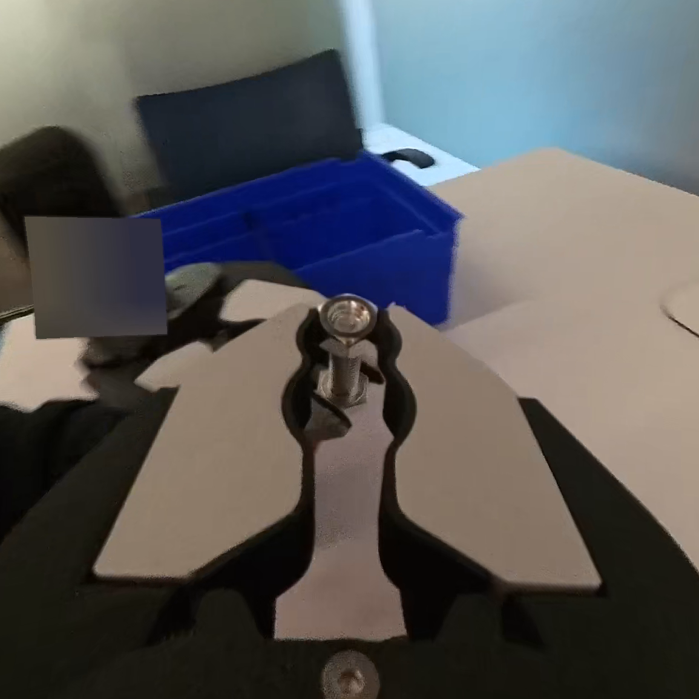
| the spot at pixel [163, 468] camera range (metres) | 0.076 |
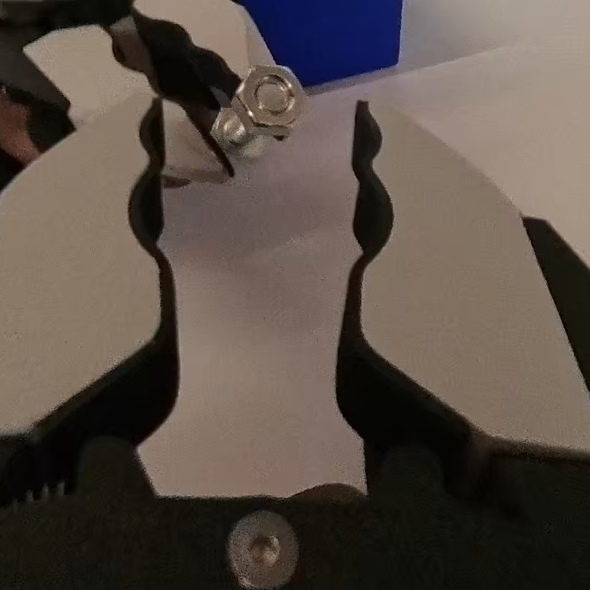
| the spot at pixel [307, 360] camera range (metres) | 0.252 |
